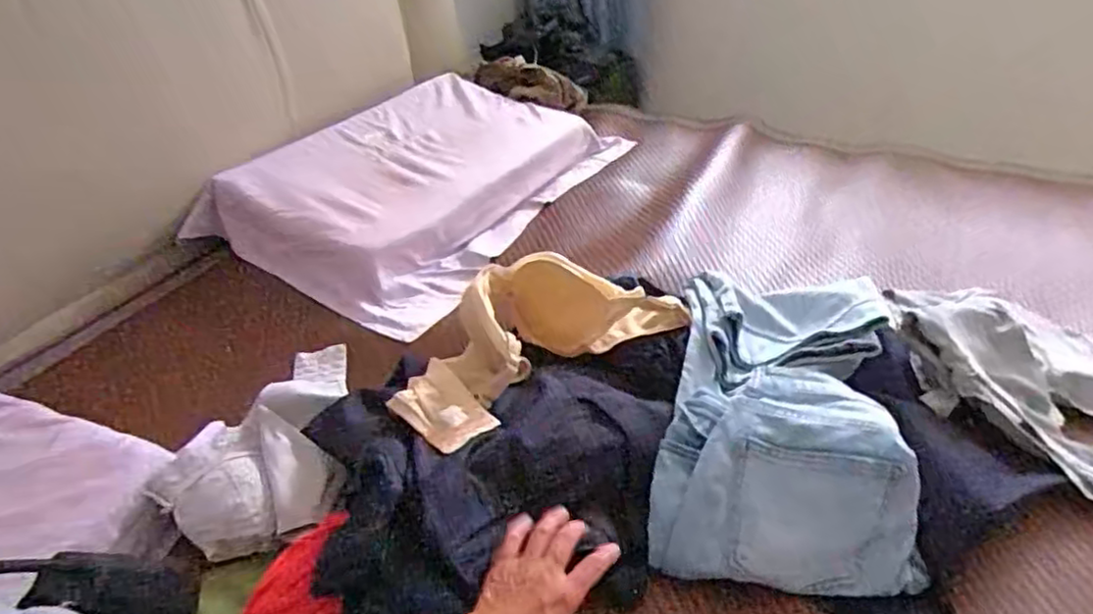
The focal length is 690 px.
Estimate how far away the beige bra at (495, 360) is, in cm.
80.0
